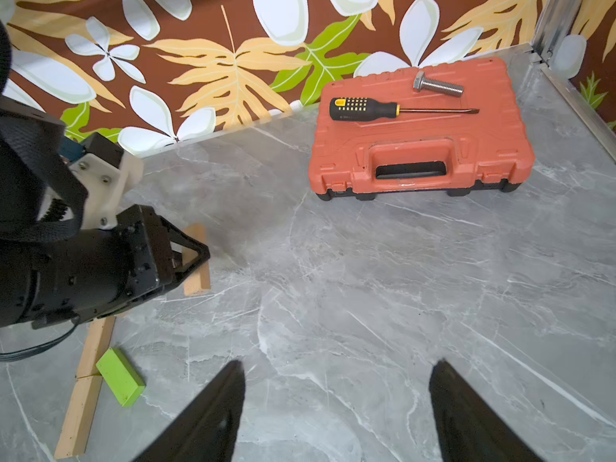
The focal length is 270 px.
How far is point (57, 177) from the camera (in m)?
0.146
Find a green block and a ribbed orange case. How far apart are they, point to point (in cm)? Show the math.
Green block: at (120, 375), depth ~ 32.7 cm
Ribbed orange case: at (417, 152), depth ~ 34.0 cm
Difference across the image ~ 45.1 cm
Depth difference = 34.0 - 32.7 = 1.3 cm
Straight-line distance = sqrt(difference across the image**2 + depth difference**2) = sqrt(45.1**2 + 1.3**2) = 45.1 cm
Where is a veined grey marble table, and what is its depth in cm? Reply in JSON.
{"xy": [409, 294], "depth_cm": 31.1}
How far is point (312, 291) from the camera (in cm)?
33.8
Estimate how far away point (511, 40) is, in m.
0.480
